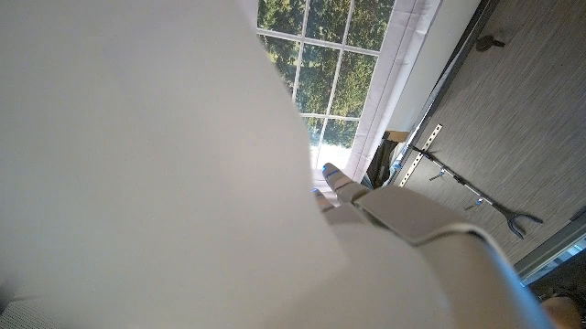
- In three-dimensional space, how far apart are point (385, 156) and point (519, 145)?
1: 98 cm
2: 46 cm
- 1
- In three-dimensional space, how far apart are point (397, 136) and point (532, 80)?
1: 43 cm
2: 83 cm
- 2
- In three-dimensional space, how far apart are point (490, 143) and point (417, 80)?
1: 62 cm
2: 92 cm
- 1
